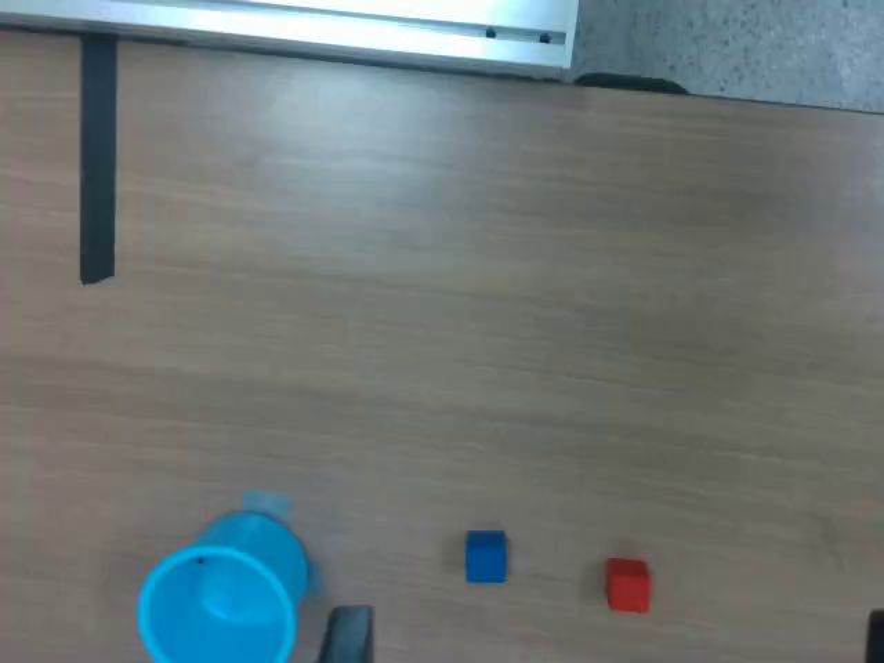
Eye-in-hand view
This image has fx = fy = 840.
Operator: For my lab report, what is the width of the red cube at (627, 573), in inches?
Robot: 1.1in
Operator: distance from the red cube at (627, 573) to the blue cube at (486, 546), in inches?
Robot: 3.7in
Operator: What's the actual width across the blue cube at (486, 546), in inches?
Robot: 1.0in
